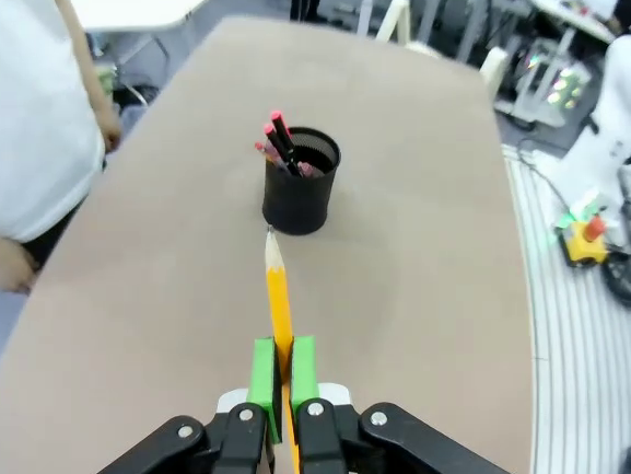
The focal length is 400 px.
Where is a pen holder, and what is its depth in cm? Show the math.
Position in the image: (294, 209)
Edge pixels: (286, 232), (310, 129)
Size in the image = √((310 − 286)² + (232 − 129)²) = 106 px
True size ≈ 12.5 cm
Depth = focal length × true size / size in the image = 400 × 12.5 / 106 = 47.2 cm
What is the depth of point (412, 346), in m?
0.409
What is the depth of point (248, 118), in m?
0.595
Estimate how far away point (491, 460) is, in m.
0.338
